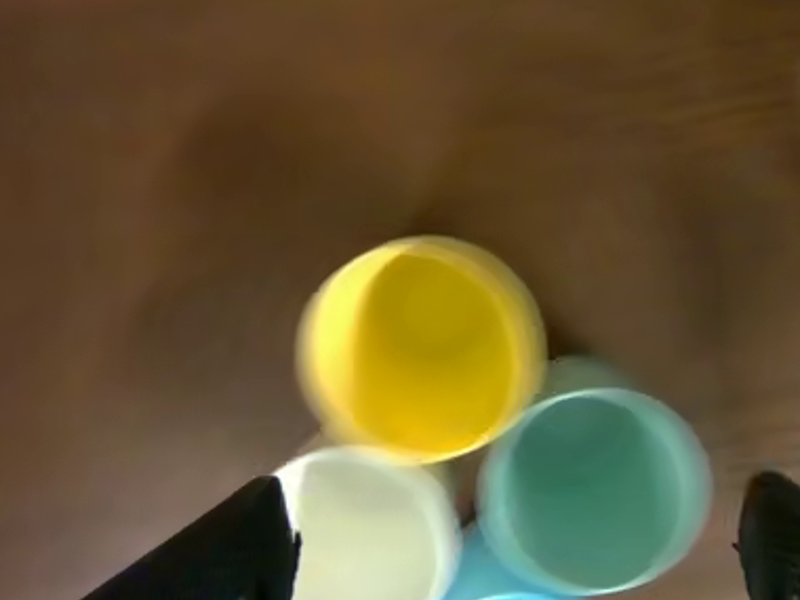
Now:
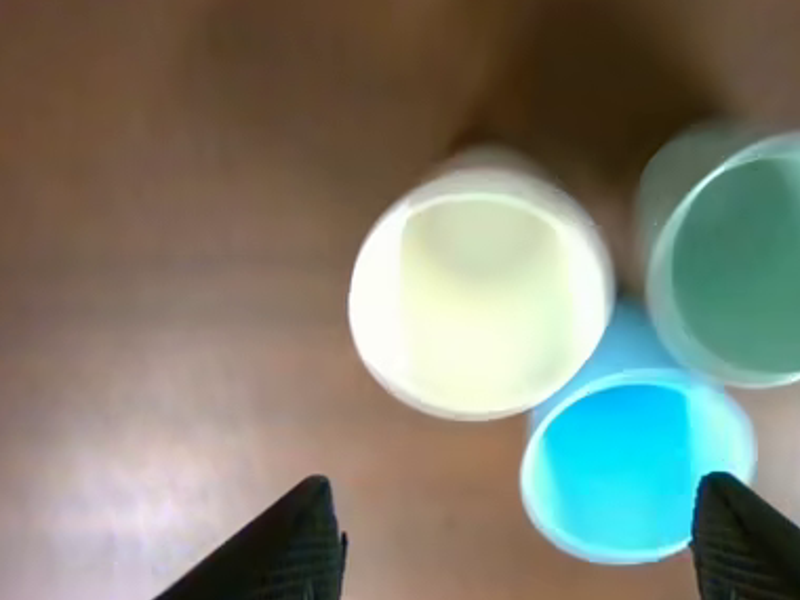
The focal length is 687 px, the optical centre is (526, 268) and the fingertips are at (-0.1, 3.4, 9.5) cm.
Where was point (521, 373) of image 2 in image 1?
out of view
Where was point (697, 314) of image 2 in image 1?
[540, 535]
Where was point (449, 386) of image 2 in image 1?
out of view
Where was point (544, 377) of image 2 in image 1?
out of view
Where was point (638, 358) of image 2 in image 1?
[493, 586]
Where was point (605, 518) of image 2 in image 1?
out of view
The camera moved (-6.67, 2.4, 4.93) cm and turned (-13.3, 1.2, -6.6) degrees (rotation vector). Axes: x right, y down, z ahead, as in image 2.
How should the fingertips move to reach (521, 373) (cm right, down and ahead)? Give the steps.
Match in image 1: out of view, so can't triangulate
Depth by eye: about 22.7 cm
Right of the camera = (x - centre x) * depth / focal length = (521 - 526) * 22.7 / 687 = -0.2 cm
Down from the camera = (y - centre y) * depth / focal length = (373 - 268) * 22.7 / 687 = 3.5 cm
From the fingertips = (right, down, depth) - fingertips = (-0.2, 3.5, 22.7) - (-0.1, 3.4, 9.5) = (-0.1, 0.1, 13.2) cm
Would the fingertips close on that exact spot? no
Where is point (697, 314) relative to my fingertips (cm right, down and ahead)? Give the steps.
Match in image 1: (540, 535)
Lens distortion: small
Without the rotation = (540, 535) rotated by (13.3, -1.2, 6.6) degrees = (505, 363)
Shift in x = 505 - 697 = -192 px
Pixels from centre = 505 - 526 = -21 px
Depth = (focal length * move right - pixels from centre * move ahead) / shift = (687 * (-6.67) - (-21) * 4.93) / (-192) = (-4582.29 - (-103.53)) / (-192) = -4478.76 / (-192) = 23.3 cm
Right of the camera = (x - centre x) * depth / focal length = (697 - 526) * 23.3 / 687 = 5.8 cm
Down from the camera = (y - centre y) * depth / focal length = (314 - 268) * 23.3 / 687 = 1.6 cm
From the fingertips = (right, down, depth) - fingertips = (5.8, 1.6, 23.3) - (-0.1, 3.4, 9.5) = (5.9, -1.8, 13.8) cm
Would the fingertips close on that exact spot? no
